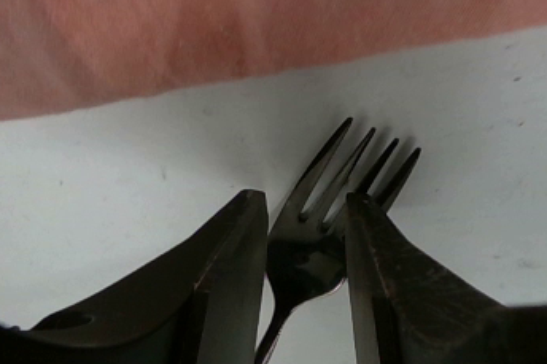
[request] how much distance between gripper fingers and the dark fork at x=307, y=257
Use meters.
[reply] 0.014
